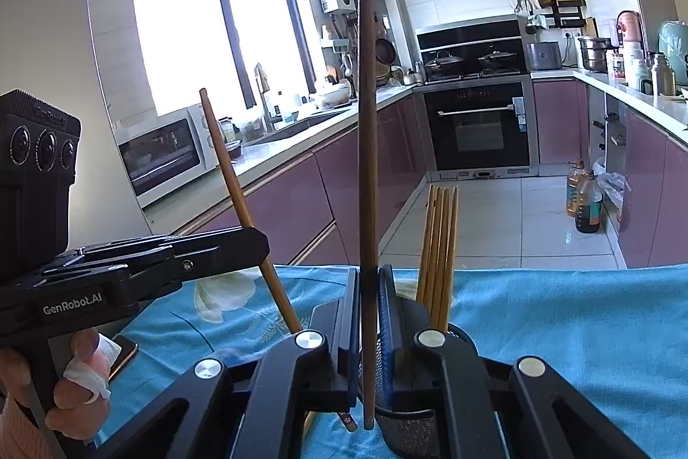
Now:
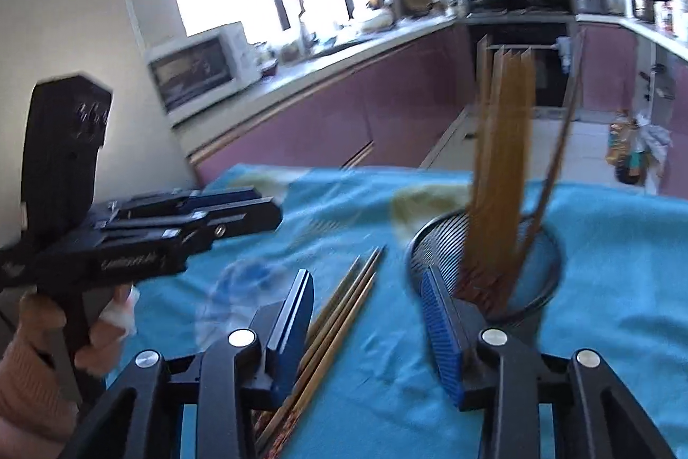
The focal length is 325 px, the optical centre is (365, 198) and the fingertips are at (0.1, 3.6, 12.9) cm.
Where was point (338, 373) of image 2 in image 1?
[309, 450]
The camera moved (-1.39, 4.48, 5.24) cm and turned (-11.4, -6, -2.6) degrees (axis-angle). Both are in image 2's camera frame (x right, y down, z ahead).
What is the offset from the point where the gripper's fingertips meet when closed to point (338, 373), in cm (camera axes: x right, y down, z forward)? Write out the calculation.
Same point in image 1: (309, 450)
Lens distortion: too large to triangulate
Depth ≈ 23.4 cm
Right of the camera ≈ -2.2 cm
Down from the camera ≈ 14.1 cm
From the fingertips = (right, down, depth) - fingertips = (-2.2, 14.1, 23.4) - (0.1, 3.6, 12.9) = (-2.3, 10.5, 10.5) cm
Between the fingers? no
